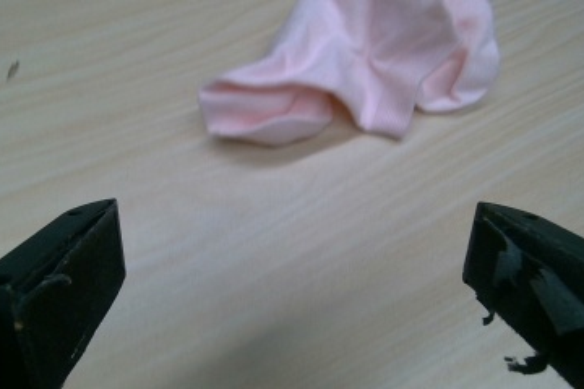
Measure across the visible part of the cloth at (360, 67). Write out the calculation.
Physical size: about 15.0 cm
Edge pixels: (218, 77), (498, 59)
Size in pixels = sqrt((498 - 218)^2 + (77 - 59)^2) = 281 px
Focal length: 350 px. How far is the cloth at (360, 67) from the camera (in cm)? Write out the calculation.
Distance = focal length * physical size / size in pixels = 350 * 15.0 / 281 = 18.7 cm
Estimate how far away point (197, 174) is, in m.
0.18
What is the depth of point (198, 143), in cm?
18.7
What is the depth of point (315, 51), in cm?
19.0
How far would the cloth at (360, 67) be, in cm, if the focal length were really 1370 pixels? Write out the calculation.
Distance = focal length * physical size / size in pixels = 1370 * 15.0 / 281 = 73.1 cm
